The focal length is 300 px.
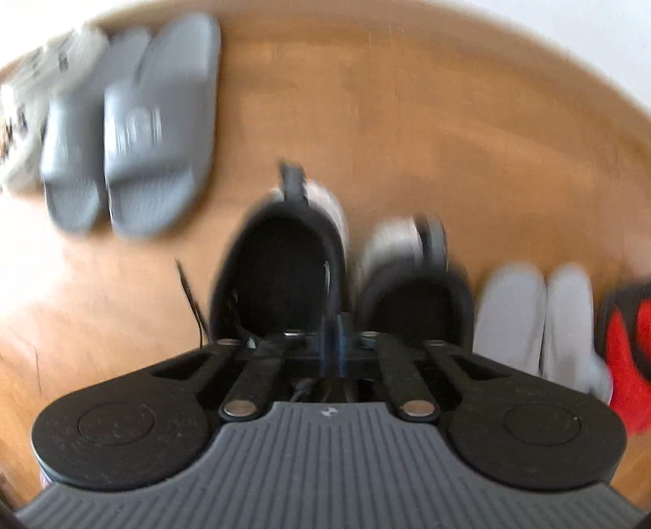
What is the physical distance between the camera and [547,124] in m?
0.290

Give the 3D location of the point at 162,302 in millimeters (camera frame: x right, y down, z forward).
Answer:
(-170, 41, 270)

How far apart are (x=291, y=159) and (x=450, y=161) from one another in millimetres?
159

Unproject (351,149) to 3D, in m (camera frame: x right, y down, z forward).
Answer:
(0.018, -0.110, 0.285)

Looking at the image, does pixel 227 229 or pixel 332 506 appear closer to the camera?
pixel 332 506

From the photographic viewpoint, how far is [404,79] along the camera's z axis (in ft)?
0.972

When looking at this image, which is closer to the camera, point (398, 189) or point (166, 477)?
point (166, 477)

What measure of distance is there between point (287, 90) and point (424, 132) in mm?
155

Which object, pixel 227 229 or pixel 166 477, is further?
pixel 227 229

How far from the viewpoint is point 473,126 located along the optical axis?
288 millimetres

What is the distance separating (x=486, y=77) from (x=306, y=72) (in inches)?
8.69

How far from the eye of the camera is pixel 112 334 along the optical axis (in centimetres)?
27.6

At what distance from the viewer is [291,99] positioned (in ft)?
0.959

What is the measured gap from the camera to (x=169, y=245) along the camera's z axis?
27.5cm

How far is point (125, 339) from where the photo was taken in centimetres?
27.6

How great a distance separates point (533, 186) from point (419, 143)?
5.55 inches

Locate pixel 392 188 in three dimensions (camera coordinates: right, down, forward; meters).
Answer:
(0.057, -0.070, 0.281)

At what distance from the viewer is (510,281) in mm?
268

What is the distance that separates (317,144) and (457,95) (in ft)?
0.575

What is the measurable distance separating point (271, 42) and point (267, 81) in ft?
0.228

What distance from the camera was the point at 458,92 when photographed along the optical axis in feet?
0.964
